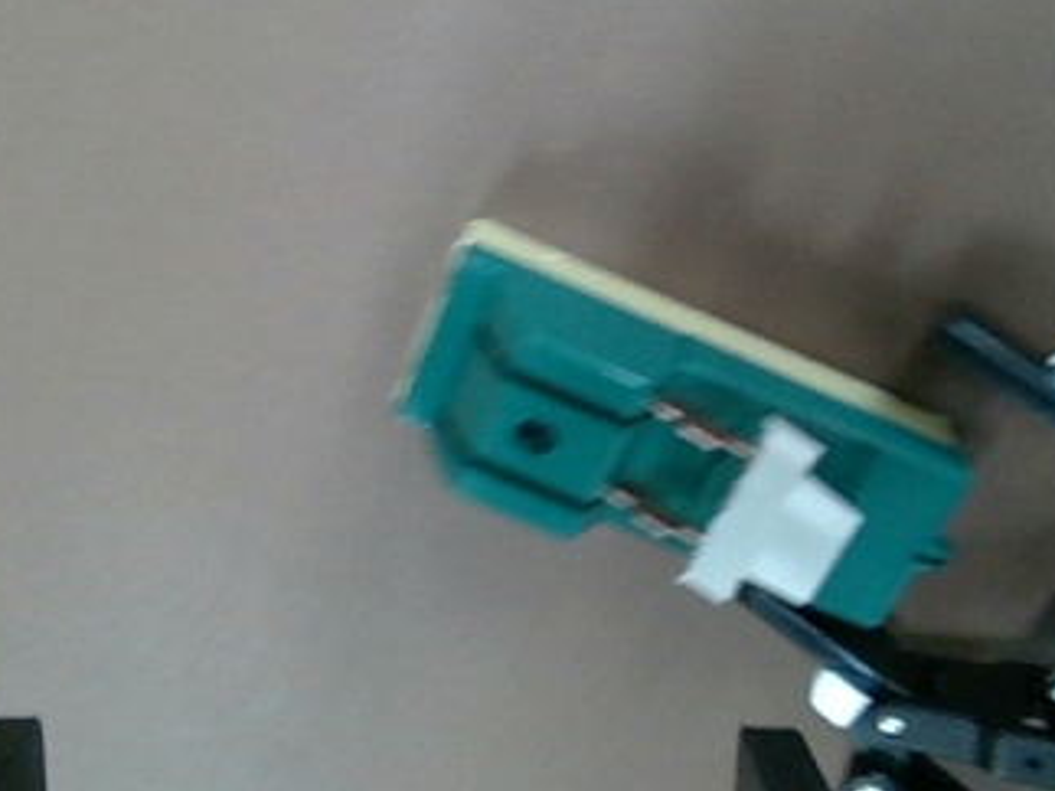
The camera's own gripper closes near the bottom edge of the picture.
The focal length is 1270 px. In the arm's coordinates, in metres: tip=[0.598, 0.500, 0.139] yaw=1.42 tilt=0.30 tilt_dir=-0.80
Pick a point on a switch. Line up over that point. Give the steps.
Switch: at (671, 446)
Spot straight below the gripper: (516, 428)
Offset right in the image ≈ 0.031 m
Offset up in the image ≈ -0.009 m
Image right, in the arm's axes = (cos(yaw), sin(yaw)) = (cos(1.42), sin(1.42)) = (0.150, 0.989)
Image up, in the arm's axes = (-sin(yaw), cos(yaw)) = (-0.989, 0.150)
Move = offset right * image right + offset up * image up = 0.031 * (0.150, 0.989) + (-0.009) * (-0.989, 0.150) = (0.014, 0.029) m
Goal = tip + move = (0.598, 0.500) + (0.014, 0.029) = (0.612, 0.529) m
Distance to move = sqrt(0.014^2 + 0.029^2) = 0.032 m
Lined up before moving (within 0.02 m)? 0.032 >= 0.02, so no
